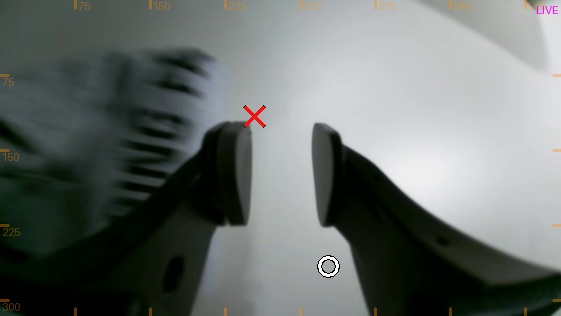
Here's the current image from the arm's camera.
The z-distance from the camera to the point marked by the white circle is twenty-five centimetres.
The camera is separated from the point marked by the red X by twenty-six centimetres.
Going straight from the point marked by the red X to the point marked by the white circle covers seventeen centimetres.
